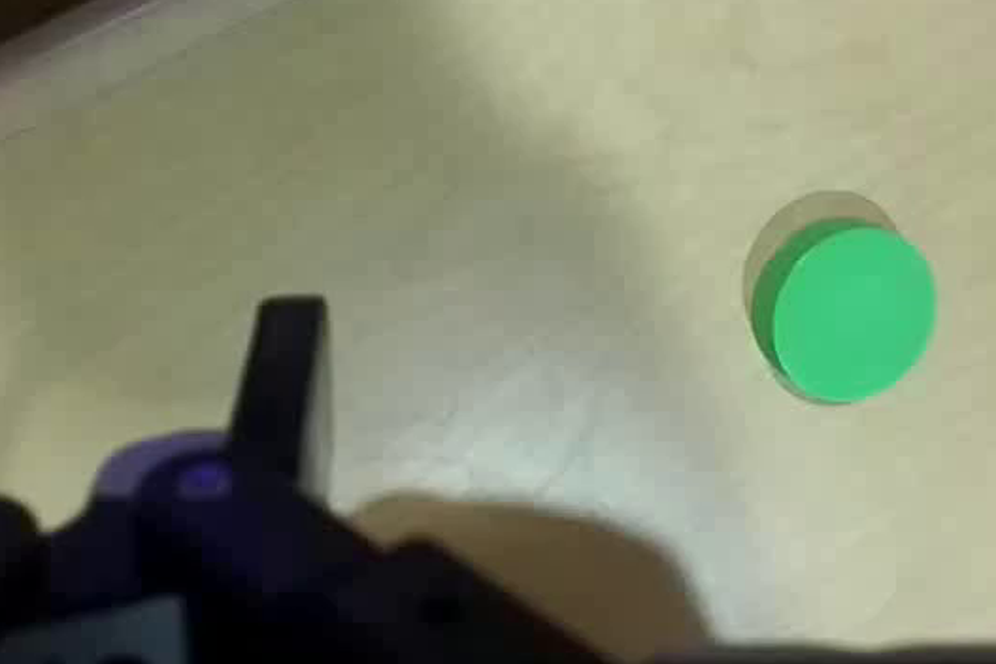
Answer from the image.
**Question:** How wide is the green lid seen at column 853, row 314 from the gripper's point of view?
**Answer:** That'd be about 69 mm.

